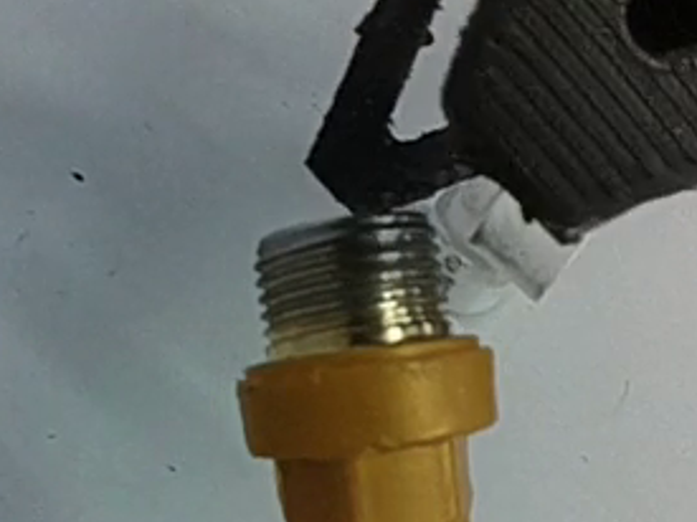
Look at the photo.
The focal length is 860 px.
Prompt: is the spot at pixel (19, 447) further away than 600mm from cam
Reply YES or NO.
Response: NO

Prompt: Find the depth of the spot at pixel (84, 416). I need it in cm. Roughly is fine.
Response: around 25cm

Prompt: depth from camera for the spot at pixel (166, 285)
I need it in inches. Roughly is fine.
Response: around 11in

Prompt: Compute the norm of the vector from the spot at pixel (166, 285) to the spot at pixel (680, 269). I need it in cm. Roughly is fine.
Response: around 21cm

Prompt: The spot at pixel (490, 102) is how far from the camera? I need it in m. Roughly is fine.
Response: around 0.07m

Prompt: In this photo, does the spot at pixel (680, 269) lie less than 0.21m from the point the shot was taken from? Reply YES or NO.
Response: NO

